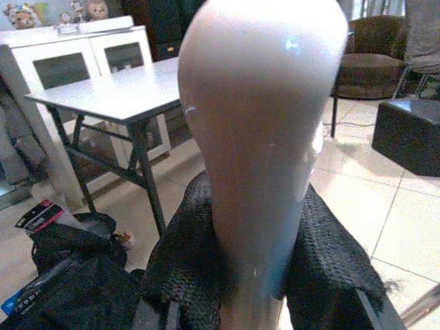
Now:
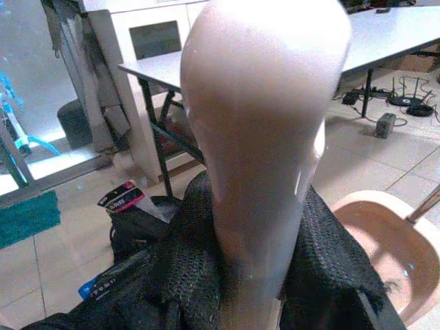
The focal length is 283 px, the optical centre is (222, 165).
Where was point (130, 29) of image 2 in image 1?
[34, 62]
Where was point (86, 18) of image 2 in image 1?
out of view
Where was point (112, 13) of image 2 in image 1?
[13, 48]
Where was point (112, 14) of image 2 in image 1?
[13, 48]
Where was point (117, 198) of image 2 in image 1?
[36, 217]
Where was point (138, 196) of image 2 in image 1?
[58, 212]
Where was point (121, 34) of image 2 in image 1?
[25, 67]
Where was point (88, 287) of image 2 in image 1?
[11, 302]
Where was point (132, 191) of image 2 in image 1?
[50, 208]
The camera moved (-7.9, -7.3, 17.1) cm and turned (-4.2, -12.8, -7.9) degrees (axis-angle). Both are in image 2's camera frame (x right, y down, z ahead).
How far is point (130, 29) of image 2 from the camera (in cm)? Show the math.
In image 1: (34, 62)
Lens distortion: small
With the camera's turn undone = (34, 62) rotated by (4.2, 12.8, 7.9) degrees = (126, 31)
Parallax in x = 126 - 130 = -4 px, too small to triangulate
Estimated depth ~ 113.9 cm
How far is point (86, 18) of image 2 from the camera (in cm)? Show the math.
In image 1: out of view, so can't triangulate
Estimated depth ~ 129.5 cm
